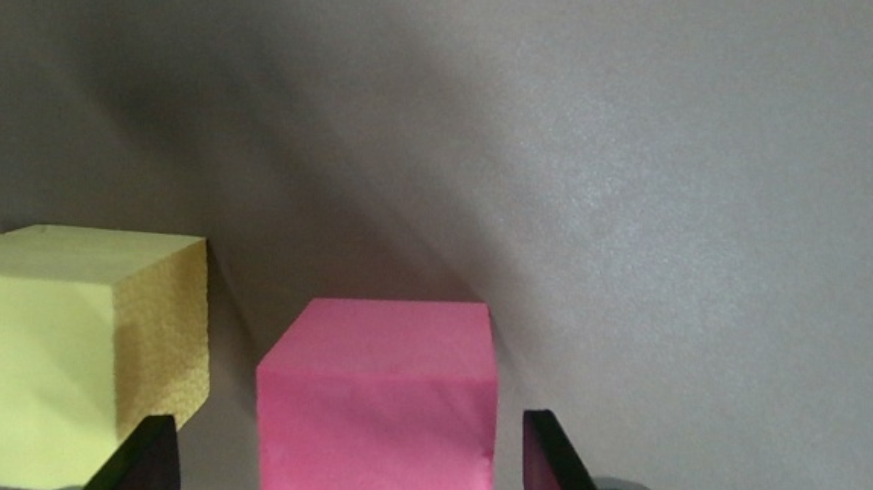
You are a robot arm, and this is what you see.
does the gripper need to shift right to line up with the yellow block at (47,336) No.
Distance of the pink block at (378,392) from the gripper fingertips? About 2.8 cm.
